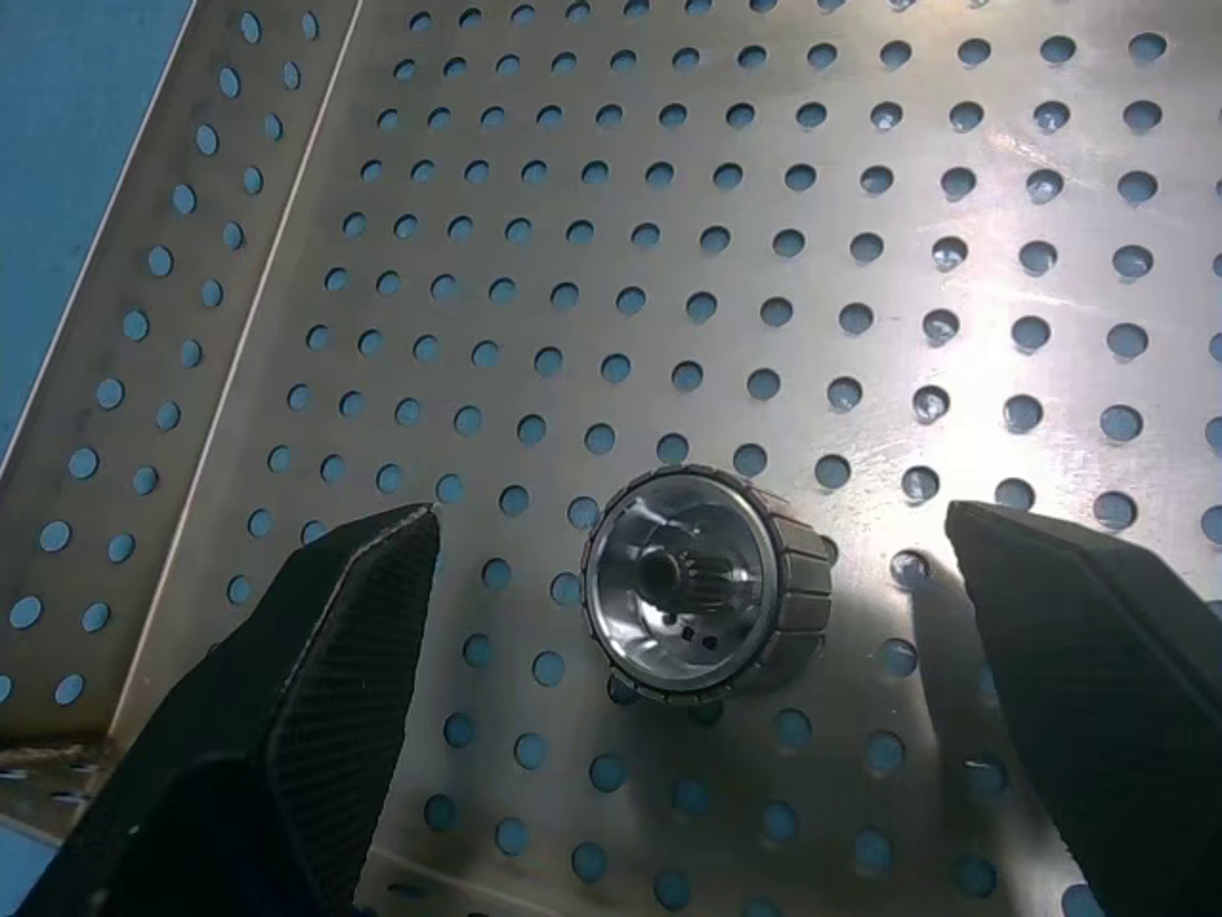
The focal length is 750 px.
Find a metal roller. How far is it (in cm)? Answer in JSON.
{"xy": [701, 591], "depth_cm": 10.8}
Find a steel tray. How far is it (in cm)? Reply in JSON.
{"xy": [1068, 287], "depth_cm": 13.0}
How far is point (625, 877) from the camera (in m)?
0.13
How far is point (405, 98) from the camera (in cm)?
18.4
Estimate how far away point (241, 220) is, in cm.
17.3
